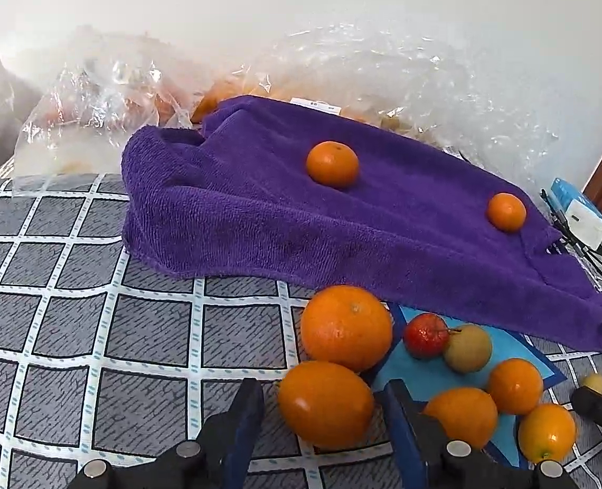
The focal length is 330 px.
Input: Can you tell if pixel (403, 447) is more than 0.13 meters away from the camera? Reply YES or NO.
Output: NO
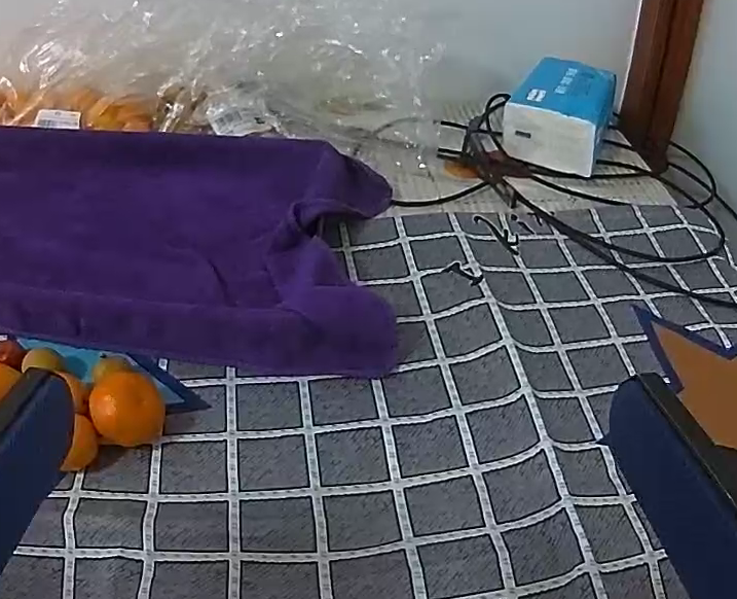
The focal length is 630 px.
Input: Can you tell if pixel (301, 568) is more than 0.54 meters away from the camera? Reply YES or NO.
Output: NO
